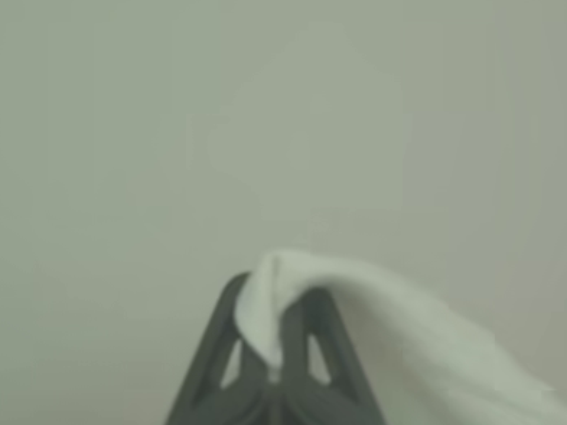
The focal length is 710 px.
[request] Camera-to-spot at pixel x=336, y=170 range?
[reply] About 12.5 inches.
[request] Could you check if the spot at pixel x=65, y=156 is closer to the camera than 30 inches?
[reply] Yes.
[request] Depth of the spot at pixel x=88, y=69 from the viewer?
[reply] About 11.5 inches.
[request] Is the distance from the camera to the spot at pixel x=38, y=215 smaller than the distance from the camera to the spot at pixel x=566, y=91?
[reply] Yes.
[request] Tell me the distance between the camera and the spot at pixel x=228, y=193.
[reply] About 11.8 inches.
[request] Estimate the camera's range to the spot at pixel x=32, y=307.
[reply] About 10.6 inches.
